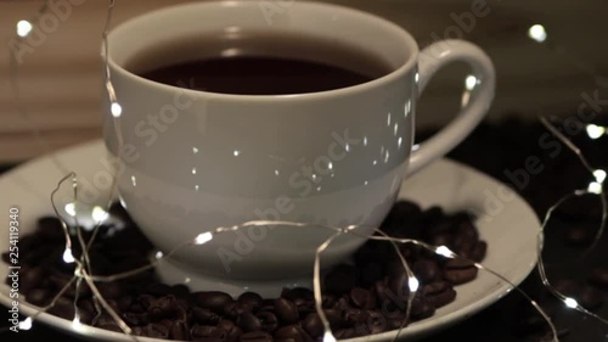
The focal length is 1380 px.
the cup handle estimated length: 4 centimeters.
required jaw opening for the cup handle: 2 centimeters.
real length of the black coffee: 7 centimeters.
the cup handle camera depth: 38 centimeters.
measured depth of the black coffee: 39 centimeters.
